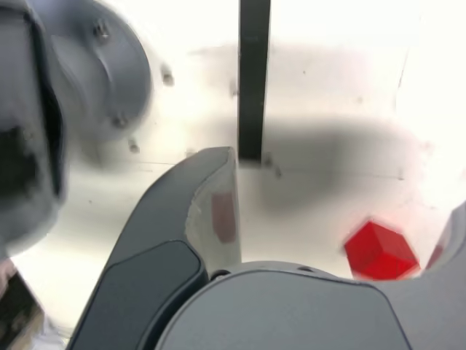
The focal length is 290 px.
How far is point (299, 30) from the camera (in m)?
0.182
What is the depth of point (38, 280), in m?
0.376
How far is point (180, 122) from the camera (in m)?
0.226
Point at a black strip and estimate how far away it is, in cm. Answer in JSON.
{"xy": [255, 11], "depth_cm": 17.9}
